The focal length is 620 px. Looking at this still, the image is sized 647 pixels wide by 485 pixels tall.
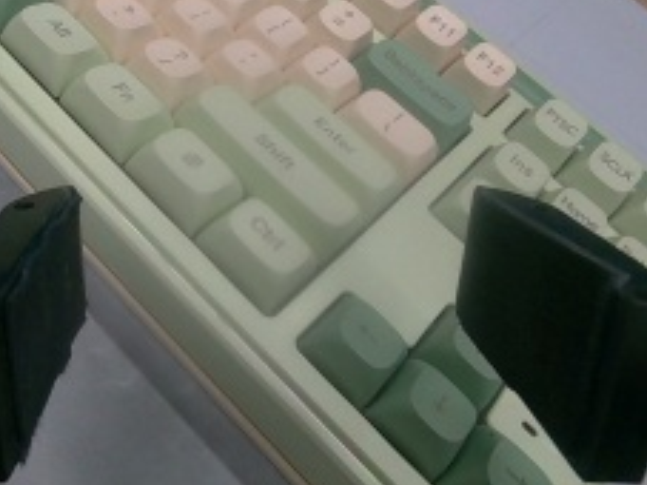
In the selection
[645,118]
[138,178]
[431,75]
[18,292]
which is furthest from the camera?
[645,118]

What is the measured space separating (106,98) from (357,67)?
0.077 meters

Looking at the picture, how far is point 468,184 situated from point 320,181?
4.4 cm

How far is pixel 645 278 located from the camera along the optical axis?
0.075 metres

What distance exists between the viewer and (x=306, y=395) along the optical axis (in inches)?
4.90

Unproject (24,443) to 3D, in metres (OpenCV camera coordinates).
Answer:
(-0.035, 0.024, 0.069)

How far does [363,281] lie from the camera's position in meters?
0.145

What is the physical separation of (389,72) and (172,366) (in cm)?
10.0

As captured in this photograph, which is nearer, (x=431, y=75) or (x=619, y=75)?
(x=431, y=75)

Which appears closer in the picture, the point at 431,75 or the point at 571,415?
the point at 571,415

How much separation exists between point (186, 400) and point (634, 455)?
0.087m

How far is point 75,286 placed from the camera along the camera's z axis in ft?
0.293

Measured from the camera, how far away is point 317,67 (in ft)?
0.556

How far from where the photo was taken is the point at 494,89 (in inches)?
7.55

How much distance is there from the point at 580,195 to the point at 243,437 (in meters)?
0.112

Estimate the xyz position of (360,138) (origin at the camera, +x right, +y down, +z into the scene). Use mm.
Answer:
(9, -27, 161)

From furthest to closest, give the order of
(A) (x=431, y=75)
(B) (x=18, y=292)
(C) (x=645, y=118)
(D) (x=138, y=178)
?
(C) (x=645, y=118) → (A) (x=431, y=75) → (D) (x=138, y=178) → (B) (x=18, y=292)

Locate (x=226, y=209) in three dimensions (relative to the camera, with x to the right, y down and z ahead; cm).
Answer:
(-2.2, -0.7, 13.5)

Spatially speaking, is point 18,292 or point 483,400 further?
point 483,400

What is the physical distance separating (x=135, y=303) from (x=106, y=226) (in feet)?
0.062

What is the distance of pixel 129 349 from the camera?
0.135m

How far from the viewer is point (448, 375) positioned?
137 mm

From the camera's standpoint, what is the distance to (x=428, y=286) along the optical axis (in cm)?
15.3
